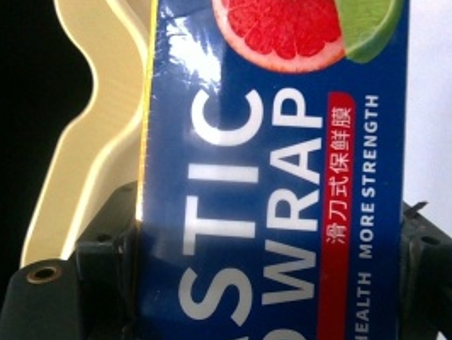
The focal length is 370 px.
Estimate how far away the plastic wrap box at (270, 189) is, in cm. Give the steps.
True span: about 5.5 cm
Edge pixels: (142, 185), (400, 195)
Apparent span = sqrt((400 - 142)^2 + (195 - 185)^2) = 258 px
Depth = focal length * true span / apparent span = 370 * 5.5 / 258 = 7.9 cm
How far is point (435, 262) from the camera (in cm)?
7.2
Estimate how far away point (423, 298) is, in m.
0.074
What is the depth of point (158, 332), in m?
0.080
